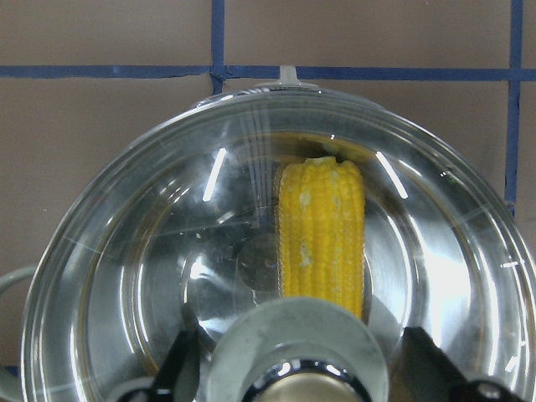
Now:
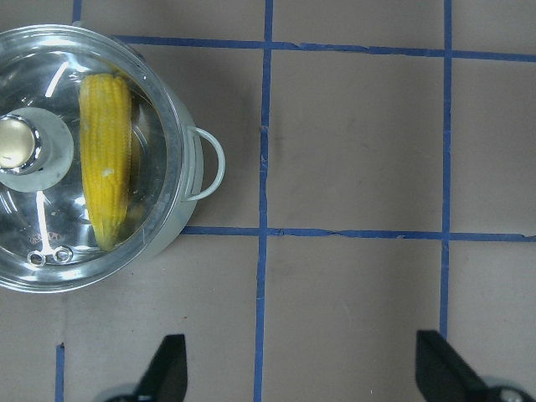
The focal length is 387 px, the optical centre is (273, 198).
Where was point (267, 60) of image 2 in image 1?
[514, 101]
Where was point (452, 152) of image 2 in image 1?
out of view
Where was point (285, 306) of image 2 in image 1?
out of view
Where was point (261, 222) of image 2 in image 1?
hidden
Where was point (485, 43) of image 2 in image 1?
out of view
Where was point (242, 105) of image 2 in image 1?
[477, 171]
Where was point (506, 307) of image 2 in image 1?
out of view
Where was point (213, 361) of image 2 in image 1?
out of view
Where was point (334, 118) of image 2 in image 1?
out of view
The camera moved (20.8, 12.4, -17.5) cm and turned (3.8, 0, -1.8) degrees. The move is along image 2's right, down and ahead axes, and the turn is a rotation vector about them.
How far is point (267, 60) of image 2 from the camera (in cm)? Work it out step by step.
Match in image 1: (514, 101)
Lens distortion: small
With the camera's turn undone = (514, 101) rotated by (-3.8, 0, 1.8) degrees = (513, 135)
Disparity in x = 513 - 267 = 246 px
Pixels from centre = 513 - 273 = 240 px
Depth = (focal length * move right - pixels from centre * move ahead) / disparity = (387 * 20.8 - 240 * (-17.5)) / 246 = (8049.6 - (-4200)) / 246 = 12249.6 / 246 = 49.8 cm
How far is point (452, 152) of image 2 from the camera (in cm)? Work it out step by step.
Match in image 1: out of view, so can't triangulate
Estimated depth ~ 50.6 cm
